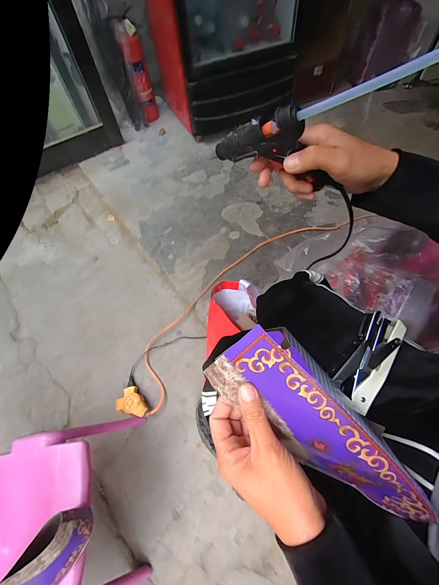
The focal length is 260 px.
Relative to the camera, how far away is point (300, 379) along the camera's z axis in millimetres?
235

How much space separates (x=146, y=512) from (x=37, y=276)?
0.884 m

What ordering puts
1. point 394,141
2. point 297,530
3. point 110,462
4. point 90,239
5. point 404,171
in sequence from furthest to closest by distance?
point 394,141, point 90,239, point 110,462, point 404,171, point 297,530

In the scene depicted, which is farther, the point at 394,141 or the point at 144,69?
the point at 394,141

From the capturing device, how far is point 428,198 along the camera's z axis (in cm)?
29.1

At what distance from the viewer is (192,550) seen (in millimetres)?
617

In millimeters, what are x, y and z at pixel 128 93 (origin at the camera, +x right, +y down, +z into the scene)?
(-454, -994, 1288)

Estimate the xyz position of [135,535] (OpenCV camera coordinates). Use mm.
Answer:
(-211, 608, 645)

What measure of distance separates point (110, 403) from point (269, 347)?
720 millimetres

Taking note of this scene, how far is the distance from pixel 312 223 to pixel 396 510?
913mm

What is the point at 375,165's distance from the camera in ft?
0.866

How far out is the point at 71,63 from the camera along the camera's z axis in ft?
3.756

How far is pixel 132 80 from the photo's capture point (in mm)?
1255

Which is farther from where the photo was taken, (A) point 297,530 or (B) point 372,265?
(B) point 372,265

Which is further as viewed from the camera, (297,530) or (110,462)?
(110,462)

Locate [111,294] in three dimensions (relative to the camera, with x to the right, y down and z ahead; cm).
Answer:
(-40.1, 0.7, 95.9)

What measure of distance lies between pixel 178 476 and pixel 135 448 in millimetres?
141

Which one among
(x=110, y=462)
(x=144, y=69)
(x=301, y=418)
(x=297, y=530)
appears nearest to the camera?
(x=297, y=530)

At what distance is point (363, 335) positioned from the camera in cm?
33.0

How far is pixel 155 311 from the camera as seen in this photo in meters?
0.911

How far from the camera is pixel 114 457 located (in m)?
0.720

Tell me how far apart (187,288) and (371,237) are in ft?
1.909

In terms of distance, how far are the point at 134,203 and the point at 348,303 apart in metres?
1.027
